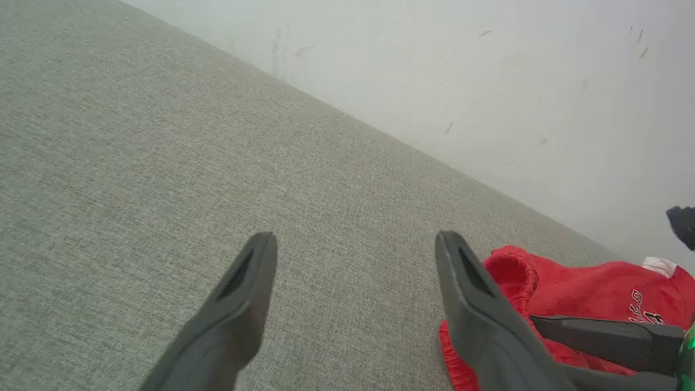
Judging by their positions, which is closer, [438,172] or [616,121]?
[438,172]

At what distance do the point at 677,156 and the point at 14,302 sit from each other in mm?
681

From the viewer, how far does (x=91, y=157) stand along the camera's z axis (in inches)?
8.99

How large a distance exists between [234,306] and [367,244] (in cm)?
18.4

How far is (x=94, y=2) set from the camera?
0.39 m

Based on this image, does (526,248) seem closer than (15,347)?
No

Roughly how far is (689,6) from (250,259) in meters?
0.56

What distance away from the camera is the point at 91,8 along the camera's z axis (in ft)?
1.23

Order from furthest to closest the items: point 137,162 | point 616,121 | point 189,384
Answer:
point 616,121
point 137,162
point 189,384

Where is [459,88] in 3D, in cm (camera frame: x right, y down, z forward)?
(14.9, -14.3, 52.7)

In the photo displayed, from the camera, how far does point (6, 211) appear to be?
0.615ft

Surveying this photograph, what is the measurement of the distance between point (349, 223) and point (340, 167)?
6.5 cm

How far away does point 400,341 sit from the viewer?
8.57 inches

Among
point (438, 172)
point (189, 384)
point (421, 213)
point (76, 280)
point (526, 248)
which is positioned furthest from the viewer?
point (438, 172)

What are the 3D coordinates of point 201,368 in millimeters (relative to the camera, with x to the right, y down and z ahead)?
(-25, 29, 70)

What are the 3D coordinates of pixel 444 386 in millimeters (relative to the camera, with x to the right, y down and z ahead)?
(50, 99, 209)

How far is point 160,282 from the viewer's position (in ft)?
0.63

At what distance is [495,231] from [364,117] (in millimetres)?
290

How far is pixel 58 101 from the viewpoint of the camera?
25.2 centimetres

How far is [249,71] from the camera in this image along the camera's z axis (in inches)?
15.97

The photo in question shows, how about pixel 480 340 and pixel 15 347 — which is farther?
pixel 15 347

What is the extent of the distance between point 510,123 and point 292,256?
0.42m

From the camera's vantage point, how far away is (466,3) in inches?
18.40
